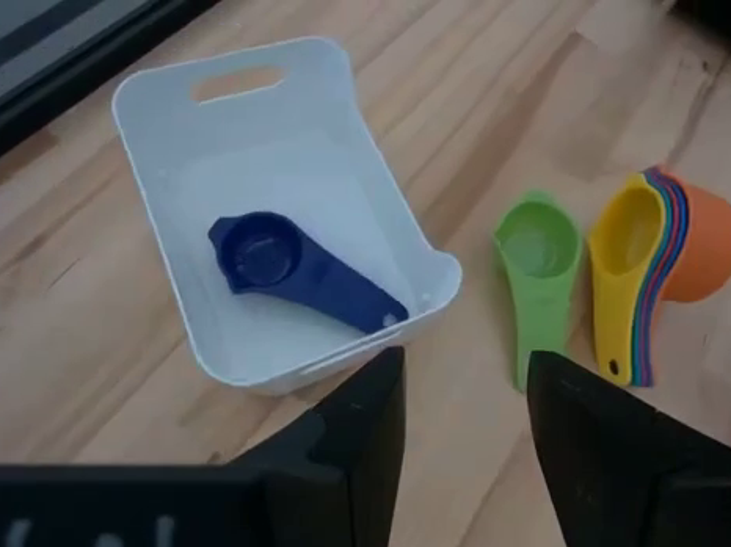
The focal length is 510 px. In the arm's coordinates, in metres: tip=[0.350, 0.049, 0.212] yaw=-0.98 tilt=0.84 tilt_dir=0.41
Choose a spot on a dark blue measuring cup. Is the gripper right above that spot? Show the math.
Dark blue measuring cup: at (276, 264)
Going straight down, the gripper lands at: (377, 483)
Error right in the picture ~ -0.072 m
Error up in the picture ~ 0.123 m
Picture right, in the arm's axes = (cos(yaw), sin(yaw)) = (cos(-0.98), sin(-0.98)) = (0.557, -0.830)
Picture up, in the arm's axes = (-sin(yaw), cos(yaw)) = (0.830, 0.557)
Move = error right * picture right + error up * picture up = -0.072 * (0.557, -0.830) + 0.123 * (0.830, 0.557) = (0.062, 0.128) m
New position = tip + move = (0.350, 0.049) + (0.062, 0.128) = (0.412, 0.177) m
Distance to move = sqrt(0.062**2 + 0.128**2) = 0.142 m
Lined up (within 0.02 m)? 0.142 >= 0.02, so no
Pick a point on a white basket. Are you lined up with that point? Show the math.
White basket: at (270, 149)
Going straight down, the gripper lands at: (377, 483)
Error right in the picture ~ -0.090 m
Error up in the picture ~ 0.221 m
Picture right, in the arm's axes = (cos(yaw), sin(yaw)) = (cos(-0.98), sin(-0.98)) = (0.557, -0.830)
Picture up, in the arm's axes = (-sin(yaw), cos(yaw)) = (0.830, 0.557)
Move = error right * picture right + error up * picture up = -0.090 * (0.557, -0.830) + 0.221 * (0.830, 0.557) = (0.133, 0.198) m
New position = tip + move = (0.350, 0.049) + (0.133, 0.198) = (0.483, 0.247) m
Distance to move = sqrt(0.133**2 + 0.198**2) = 0.239 m
Lined up (within 0.02 m)? 0.239 >= 0.02, so no
